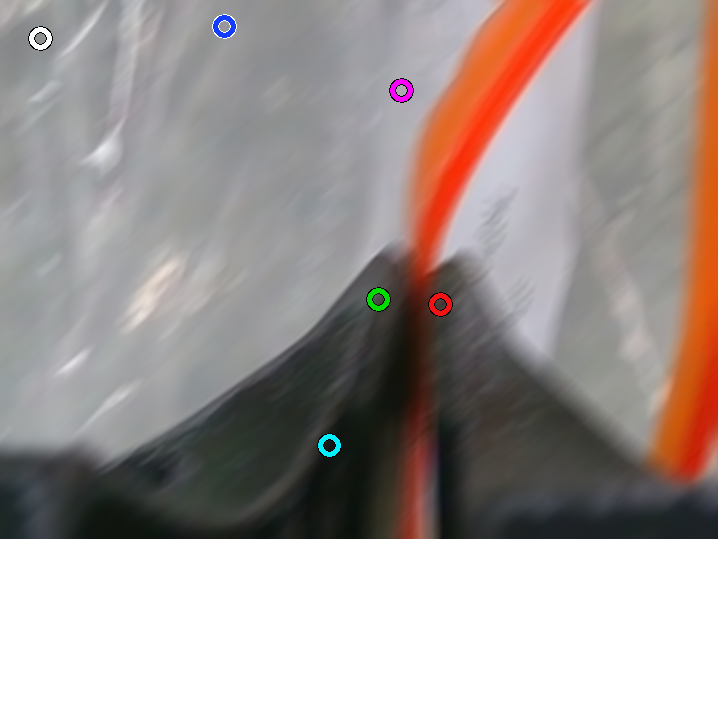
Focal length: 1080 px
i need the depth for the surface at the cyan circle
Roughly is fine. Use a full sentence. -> Seen from the camera, the surface at the cyan circle lies at a depth of 0.08 meters.
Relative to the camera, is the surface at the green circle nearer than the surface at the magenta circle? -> yes
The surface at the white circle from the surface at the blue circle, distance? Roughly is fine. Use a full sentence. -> The distance from the surface at the white circle to the surface at the blue circle is 0.05 meters.
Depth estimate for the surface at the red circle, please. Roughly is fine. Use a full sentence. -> The z-distance from the camera to the surface at the red circle is 0.12 meters.
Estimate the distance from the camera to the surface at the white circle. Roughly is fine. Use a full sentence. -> From the lens, the surface at the white circle is about 0.31 meters away.
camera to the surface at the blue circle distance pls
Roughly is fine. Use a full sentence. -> The surface at the blue circle appears at a camera distance of 0.31 meters.
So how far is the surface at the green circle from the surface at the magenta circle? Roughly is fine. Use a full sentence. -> The segment joining the surface at the green circle and the surface at the magenta circle has a length of 0.21 meters.
